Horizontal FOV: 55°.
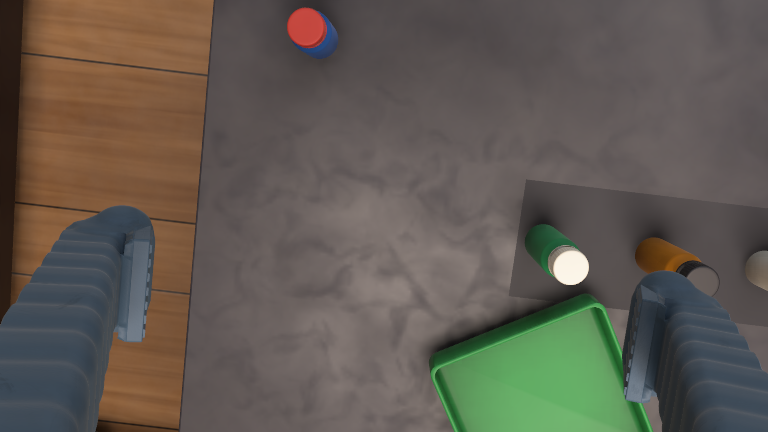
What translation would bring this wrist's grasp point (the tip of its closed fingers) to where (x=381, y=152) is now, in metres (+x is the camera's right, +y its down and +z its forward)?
(-0.004, -0.077, 0.217)

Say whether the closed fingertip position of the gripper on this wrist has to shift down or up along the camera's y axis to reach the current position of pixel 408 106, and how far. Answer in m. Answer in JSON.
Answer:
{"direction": "up", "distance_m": 0.109}

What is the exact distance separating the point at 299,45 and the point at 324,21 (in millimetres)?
21

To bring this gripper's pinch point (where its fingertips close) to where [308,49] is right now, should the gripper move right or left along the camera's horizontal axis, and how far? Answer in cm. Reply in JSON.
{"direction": "left", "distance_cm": 4.9}

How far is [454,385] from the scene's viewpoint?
0.541 metres

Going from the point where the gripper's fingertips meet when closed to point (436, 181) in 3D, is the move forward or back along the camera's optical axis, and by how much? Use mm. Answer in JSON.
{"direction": "forward", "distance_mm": 220}

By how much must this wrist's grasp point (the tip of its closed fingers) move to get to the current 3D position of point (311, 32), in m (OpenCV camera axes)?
(-0.044, -0.138, 0.121)

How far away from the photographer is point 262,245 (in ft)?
1.737

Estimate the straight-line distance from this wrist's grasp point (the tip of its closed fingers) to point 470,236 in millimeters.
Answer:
234

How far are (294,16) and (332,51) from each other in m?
0.077

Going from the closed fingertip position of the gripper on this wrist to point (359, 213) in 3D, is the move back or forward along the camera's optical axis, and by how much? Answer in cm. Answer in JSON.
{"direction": "forward", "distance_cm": 22.4}

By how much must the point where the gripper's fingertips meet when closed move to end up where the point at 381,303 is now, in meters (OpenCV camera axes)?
(-0.004, 0.032, 0.234)

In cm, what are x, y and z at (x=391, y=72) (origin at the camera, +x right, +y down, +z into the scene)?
(0.5, -10.0, 51.0)

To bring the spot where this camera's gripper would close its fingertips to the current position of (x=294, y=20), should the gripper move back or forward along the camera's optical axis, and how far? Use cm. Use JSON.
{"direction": "forward", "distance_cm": 12.0}

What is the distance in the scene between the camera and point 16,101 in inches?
48.78

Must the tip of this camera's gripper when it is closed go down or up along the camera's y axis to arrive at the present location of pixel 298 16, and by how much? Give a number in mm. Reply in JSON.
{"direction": "up", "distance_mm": 147}

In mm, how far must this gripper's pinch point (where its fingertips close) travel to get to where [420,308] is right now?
238

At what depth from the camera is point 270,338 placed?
0.540 metres

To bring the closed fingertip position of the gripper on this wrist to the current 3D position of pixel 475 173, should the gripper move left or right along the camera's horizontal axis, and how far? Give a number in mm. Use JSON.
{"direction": "right", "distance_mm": 62}

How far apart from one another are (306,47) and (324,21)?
0.019 m
